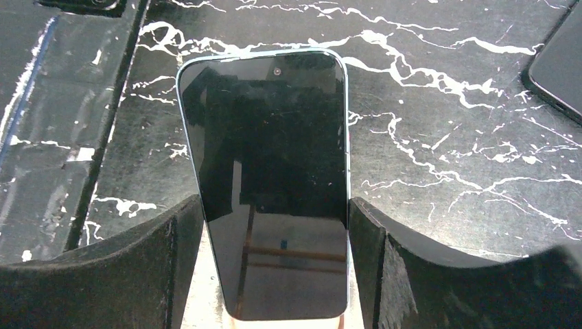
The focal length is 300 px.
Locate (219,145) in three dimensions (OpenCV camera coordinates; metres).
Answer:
(-0.032, -0.010, 0.132)

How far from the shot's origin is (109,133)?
0.214 meters

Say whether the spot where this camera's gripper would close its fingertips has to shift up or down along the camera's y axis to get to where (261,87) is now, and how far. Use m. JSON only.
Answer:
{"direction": "up", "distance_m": 0.050}

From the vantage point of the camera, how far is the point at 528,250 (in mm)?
199

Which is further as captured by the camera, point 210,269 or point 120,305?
point 210,269

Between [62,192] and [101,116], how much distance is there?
0.196 ft

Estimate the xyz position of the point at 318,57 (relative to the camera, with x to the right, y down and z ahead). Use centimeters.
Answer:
(1.0, -4.3, 11.7)

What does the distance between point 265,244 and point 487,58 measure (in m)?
0.225

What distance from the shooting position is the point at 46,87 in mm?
223

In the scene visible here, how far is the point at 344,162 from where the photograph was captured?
0.440 ft

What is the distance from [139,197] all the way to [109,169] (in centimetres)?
3.1

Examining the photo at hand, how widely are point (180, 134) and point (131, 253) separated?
147 millimetres

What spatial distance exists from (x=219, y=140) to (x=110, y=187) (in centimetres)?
12.2

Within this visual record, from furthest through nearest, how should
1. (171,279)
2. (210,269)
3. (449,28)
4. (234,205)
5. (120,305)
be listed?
(449,28) → (210,269) → (234,205) → (171,279) → (120,305)

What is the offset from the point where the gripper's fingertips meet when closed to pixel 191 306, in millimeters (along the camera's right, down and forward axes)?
(-55, 70, 37)

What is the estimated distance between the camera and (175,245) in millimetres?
109

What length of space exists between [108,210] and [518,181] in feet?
0.940

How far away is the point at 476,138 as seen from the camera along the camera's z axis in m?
0.217

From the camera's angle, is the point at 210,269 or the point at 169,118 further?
the point at 169,118

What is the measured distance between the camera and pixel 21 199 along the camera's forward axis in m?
0.202

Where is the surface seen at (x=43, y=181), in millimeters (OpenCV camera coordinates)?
(-173, 10, 206)

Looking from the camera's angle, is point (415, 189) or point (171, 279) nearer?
point (171, 279)

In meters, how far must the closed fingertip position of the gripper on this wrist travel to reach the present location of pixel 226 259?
0.041

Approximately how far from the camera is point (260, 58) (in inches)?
4.61

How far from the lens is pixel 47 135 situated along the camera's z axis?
0.214 meters

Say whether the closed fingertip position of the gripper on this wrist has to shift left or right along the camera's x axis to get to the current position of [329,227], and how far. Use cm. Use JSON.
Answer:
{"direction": "right", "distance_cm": 2.7}

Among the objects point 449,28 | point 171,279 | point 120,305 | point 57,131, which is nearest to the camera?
point 120,305
